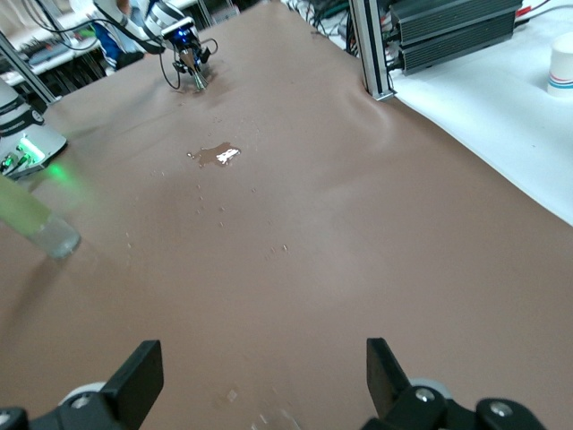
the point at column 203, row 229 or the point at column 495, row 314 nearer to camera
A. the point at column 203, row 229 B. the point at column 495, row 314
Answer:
B.
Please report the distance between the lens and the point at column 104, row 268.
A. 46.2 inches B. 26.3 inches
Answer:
B.
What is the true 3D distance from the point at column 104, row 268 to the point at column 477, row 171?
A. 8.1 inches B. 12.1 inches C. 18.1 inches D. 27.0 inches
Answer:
D.
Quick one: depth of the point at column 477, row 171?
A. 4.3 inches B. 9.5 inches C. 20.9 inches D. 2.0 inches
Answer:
C.
